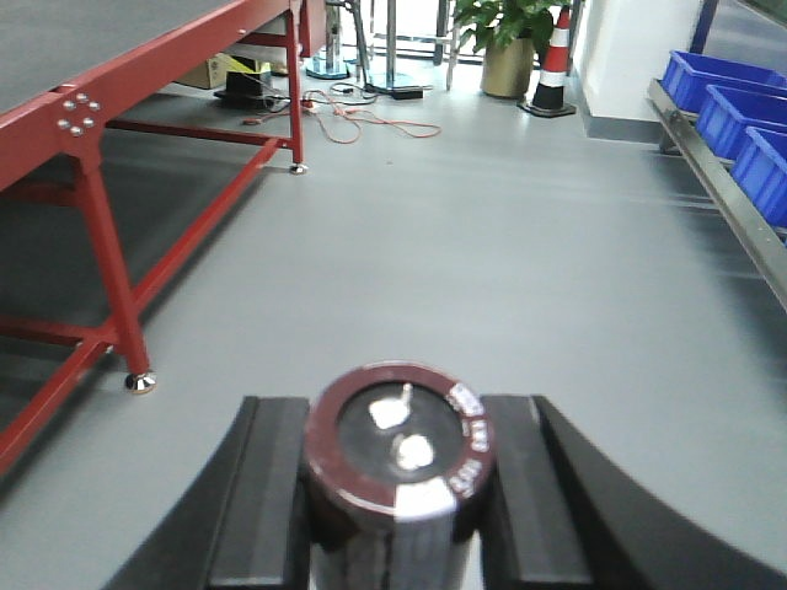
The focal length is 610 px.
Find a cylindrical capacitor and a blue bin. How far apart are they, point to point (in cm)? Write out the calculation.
Cylindrical capacitor: at (400, 439), depth ≈ 10.1 cm
Blue bin: at (744, 74), depth ≈ 235.5 cm
Offset across the image ≈ 156.9 cm
Depth offset = 235.5 − 10.1 = 225.4 cm
Total distance = √(offset across the image² + depth offset²) = √(156.9² + 225.4²) = 274.6 cm
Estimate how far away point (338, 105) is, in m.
3.30
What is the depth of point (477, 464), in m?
0.10
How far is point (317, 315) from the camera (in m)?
1.88
